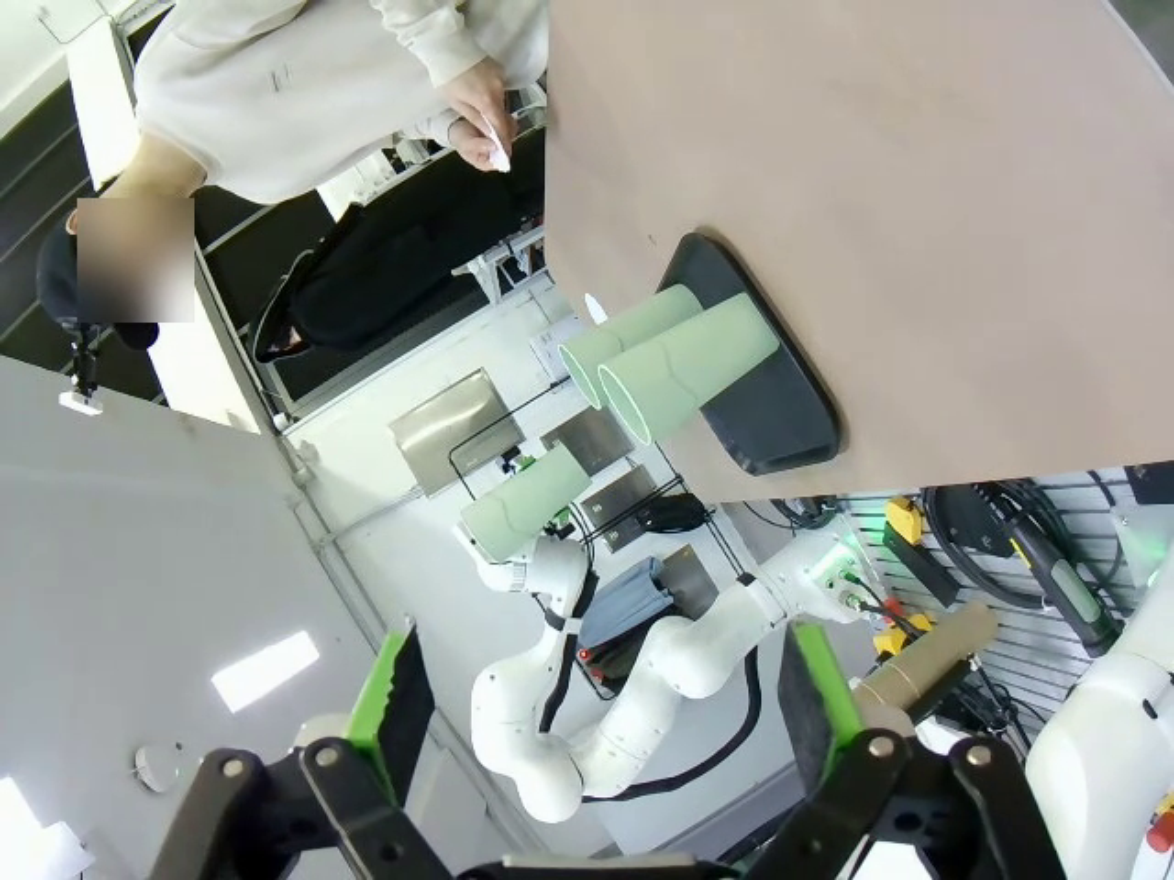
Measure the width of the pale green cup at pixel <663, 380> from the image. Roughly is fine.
~7 cm
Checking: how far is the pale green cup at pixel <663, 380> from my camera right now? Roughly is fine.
~57 cm
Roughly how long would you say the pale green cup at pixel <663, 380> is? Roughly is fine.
~17 cm
